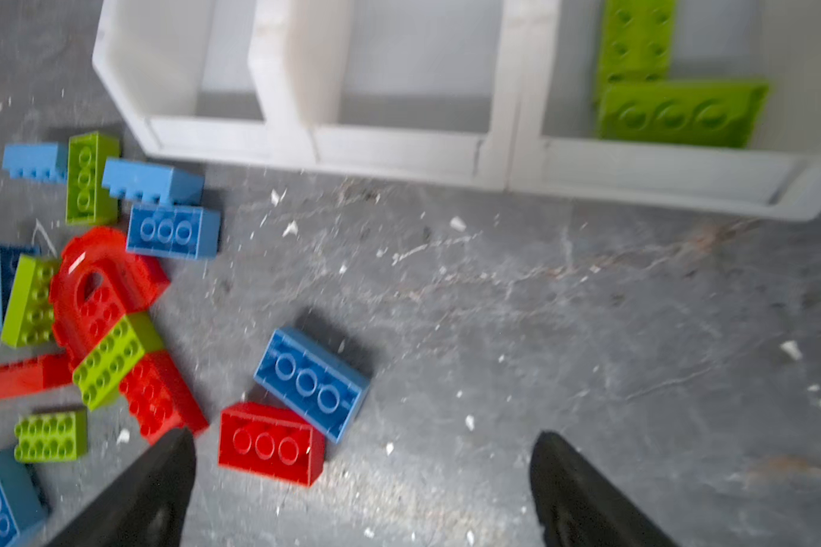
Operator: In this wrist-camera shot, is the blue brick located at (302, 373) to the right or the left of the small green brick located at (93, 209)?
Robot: right
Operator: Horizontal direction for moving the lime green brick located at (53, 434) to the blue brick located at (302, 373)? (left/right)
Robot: right
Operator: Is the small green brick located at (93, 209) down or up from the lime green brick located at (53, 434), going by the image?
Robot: up
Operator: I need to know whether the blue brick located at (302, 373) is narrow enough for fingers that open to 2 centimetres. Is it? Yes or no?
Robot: No
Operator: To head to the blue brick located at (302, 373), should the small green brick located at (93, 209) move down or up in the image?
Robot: down
